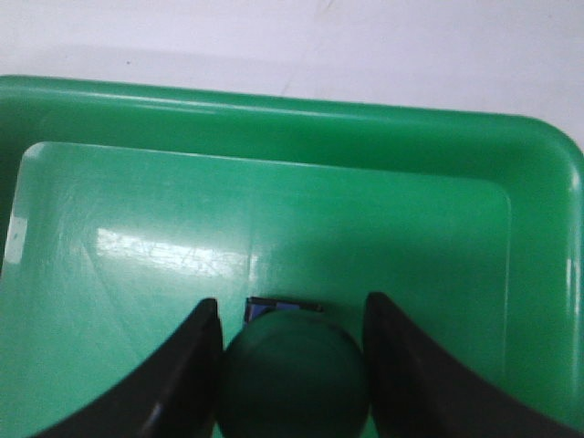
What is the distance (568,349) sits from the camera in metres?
0.162

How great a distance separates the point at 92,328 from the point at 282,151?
0.110 metres

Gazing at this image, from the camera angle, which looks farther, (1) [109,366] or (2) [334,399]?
(1) [109,366]

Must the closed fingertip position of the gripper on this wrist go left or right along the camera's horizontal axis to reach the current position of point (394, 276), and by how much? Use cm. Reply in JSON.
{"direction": "right", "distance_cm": 4.2}

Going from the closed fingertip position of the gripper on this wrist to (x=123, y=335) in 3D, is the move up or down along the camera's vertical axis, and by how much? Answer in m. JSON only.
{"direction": "down", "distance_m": 0.022}

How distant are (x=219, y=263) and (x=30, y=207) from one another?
8.7cm

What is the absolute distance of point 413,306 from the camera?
7.50 inches

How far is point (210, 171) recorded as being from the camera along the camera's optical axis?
0.198 metres

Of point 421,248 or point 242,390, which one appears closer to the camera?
point 242,390

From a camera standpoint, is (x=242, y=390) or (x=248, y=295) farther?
(x=248, y=295)

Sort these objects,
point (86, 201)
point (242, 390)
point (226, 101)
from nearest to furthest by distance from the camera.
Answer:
point (242, 390), point (226, 101), point (86, 201)

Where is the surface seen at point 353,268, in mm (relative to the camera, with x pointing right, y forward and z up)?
(28, 193, -26)

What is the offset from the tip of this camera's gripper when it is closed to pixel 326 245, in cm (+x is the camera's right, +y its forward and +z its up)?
(1.3, 7.7, 1.6)

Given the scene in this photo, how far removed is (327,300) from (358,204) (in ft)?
0.142

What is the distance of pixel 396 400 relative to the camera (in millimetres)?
88

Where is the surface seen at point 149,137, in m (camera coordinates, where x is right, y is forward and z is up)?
(-0.058, 0.188, 0.030)

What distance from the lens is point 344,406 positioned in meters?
0.094

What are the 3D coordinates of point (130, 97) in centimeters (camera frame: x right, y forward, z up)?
(-6.3, 17.8, 4.4)

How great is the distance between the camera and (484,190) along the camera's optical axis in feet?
0.636

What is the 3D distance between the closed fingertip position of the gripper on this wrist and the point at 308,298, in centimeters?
7.5

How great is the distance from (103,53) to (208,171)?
0.074 meters

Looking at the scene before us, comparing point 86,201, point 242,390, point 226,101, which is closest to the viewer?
point 242,390

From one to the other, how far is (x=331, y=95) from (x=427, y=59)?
0.150 ft

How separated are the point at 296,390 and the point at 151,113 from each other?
0.409ft

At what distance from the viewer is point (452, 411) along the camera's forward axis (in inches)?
2.59

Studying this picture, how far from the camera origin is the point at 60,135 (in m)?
0.195

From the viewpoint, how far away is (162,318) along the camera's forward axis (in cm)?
19.2
